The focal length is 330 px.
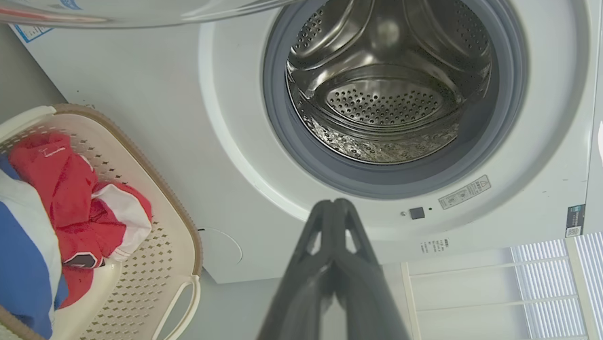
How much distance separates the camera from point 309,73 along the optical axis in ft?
2.774

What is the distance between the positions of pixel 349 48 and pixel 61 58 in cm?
53.2

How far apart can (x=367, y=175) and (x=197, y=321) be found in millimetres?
470

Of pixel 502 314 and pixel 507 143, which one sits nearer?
pixel 507 143

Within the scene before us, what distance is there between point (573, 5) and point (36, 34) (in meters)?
0.661

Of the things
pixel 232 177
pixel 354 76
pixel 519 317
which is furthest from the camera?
pixel 519 317

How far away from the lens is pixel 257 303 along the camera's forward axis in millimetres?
899

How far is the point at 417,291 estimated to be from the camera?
73.84 inches

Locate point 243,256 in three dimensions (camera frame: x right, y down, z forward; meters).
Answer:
(-0.113, 0.170, 0.663)

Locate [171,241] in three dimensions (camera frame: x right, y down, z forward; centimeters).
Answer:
(-20.3, 11.3, 54.9)

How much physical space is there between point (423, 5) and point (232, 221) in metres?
0.567

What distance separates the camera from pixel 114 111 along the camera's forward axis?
527 millimetres

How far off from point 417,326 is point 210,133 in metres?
1.790

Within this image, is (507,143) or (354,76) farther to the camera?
(354,76)

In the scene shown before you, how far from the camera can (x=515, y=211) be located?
47.1 centimetres

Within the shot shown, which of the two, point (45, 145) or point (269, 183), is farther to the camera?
point (269, 183)

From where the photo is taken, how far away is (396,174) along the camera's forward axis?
532 millimetres

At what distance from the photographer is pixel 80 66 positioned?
49.9 cm

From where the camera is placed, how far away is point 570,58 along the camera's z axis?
353 millimetres

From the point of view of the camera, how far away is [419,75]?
776 millimetres

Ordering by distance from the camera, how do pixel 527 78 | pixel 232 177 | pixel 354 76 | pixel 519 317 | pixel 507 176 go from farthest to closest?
pixel 519 317 > pixel 354 76 > pixel 232 177 > pixel 507 176 > pixel 527 78

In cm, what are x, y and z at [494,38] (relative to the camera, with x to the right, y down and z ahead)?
(22.5, -15.6, 37.0)

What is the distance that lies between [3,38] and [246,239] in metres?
0.455
